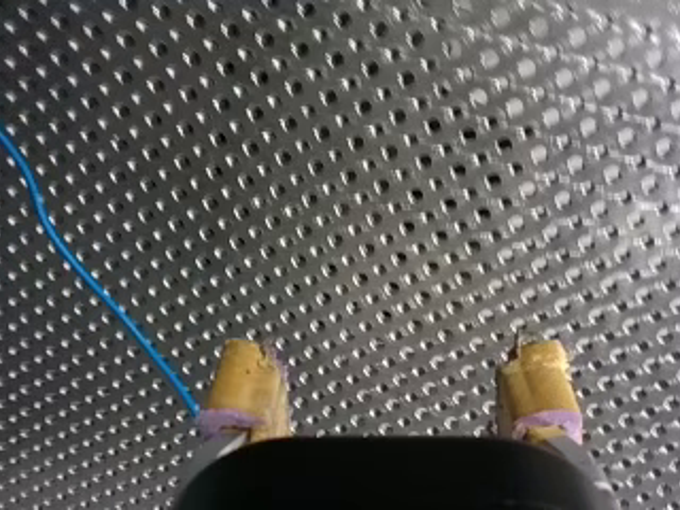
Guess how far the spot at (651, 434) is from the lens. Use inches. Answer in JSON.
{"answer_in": 15.0}

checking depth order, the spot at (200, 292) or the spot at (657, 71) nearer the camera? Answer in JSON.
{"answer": "spot at (657, 71)"}

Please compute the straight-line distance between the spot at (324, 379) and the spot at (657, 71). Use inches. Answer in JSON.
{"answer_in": 10.5}

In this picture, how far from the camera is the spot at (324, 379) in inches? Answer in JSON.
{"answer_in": 16.6}

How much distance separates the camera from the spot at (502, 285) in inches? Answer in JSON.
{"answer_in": 14.8}

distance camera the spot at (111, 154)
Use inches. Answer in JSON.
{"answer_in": 15.8}

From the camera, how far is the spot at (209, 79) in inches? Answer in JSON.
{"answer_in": 14.8}

